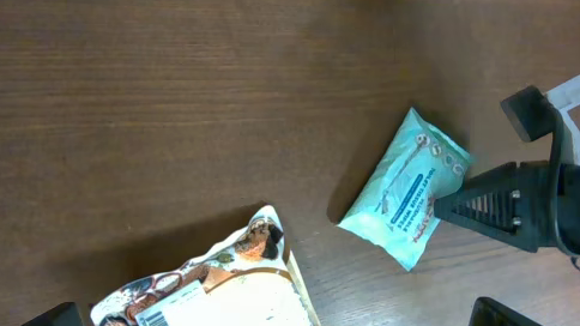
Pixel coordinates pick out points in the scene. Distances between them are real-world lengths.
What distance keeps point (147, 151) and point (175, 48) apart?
0.082 meters

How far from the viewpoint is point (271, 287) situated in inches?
11.62

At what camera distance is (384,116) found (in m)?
0.371

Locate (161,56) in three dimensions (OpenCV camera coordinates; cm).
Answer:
(-9.8, -8.0, 29.7)

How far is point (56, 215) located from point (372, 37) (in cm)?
30.1

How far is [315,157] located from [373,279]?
128mm

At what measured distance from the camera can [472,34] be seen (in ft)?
1.358

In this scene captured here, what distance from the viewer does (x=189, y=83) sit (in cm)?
30.4

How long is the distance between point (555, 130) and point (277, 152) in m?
0.217

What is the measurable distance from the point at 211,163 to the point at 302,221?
9.3cm

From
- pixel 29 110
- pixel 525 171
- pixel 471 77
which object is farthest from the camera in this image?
pixel 471 77

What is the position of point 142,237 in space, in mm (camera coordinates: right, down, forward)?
(-112, 57, 287)

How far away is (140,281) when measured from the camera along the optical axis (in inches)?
10.25

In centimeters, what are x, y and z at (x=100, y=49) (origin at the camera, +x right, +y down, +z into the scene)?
(-13.8, -8.2, 28.1)

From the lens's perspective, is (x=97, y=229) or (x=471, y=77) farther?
(x=471, y=77)

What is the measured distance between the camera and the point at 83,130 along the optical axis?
275 mm

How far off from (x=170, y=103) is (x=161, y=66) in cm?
2.9

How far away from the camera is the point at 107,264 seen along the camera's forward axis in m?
0.277

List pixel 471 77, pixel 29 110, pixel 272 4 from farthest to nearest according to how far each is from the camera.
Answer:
pixel 471 77 → pixel 272 4 → pixel 29 110

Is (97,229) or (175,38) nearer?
(97,229)

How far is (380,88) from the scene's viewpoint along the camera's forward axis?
370 mm

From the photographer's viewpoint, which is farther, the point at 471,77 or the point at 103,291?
the point at 471,77

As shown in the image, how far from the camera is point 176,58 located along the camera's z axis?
11.87 inches
